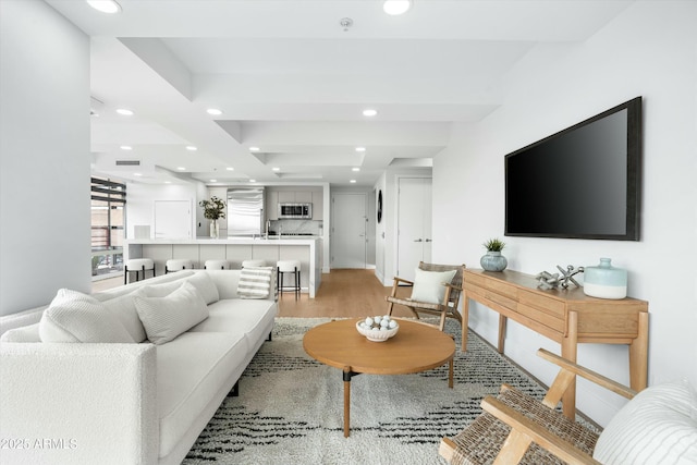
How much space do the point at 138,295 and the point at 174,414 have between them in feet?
3.55

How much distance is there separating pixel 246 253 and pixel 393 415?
4398 millimetres

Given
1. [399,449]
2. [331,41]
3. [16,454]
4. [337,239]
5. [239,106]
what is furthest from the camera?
[337,239]

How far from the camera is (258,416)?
6.41ft

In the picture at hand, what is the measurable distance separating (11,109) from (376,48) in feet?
7.56

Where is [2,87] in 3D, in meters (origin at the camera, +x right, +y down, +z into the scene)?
(-1.64, -0.69, 1.53)

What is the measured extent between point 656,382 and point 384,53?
2.75 m

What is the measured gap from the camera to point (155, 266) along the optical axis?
577 centimetres

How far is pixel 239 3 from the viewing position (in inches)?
67.8

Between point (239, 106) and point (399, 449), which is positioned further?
point (239, 106)

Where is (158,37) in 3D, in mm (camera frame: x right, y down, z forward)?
(-1286, -1319, 2178)

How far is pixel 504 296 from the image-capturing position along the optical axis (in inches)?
92.0

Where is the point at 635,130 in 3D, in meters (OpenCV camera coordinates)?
(1.48, -0.53, 1.66)

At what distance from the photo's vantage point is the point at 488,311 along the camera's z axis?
11.0 ft

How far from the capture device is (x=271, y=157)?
601cm

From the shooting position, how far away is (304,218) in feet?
28.7

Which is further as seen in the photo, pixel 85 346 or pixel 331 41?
pixel 331 41

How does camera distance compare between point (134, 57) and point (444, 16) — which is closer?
point (444, 16)

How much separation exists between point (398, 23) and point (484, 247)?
2.33 m

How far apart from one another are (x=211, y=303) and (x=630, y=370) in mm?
3076

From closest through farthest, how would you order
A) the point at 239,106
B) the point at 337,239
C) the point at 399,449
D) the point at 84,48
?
the point at 399,449 < the point at 84,48 < the point at 239,106 < the point at 337,239

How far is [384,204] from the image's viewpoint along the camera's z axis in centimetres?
658

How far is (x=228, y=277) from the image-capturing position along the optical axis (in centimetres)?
330
